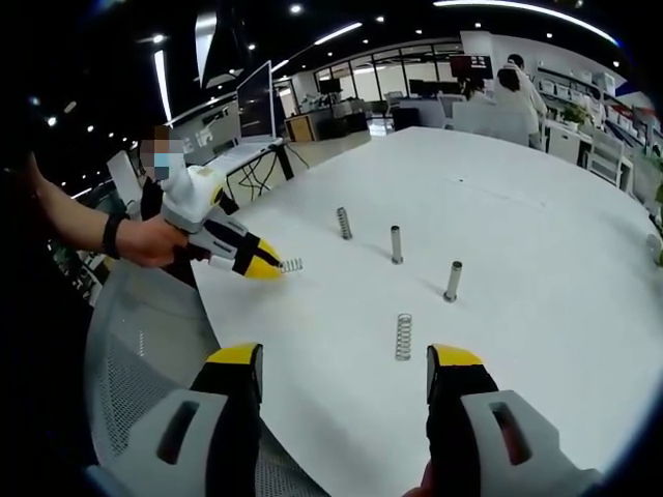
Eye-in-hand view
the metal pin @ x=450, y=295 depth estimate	24 cm
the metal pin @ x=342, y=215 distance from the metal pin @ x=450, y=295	20 cm
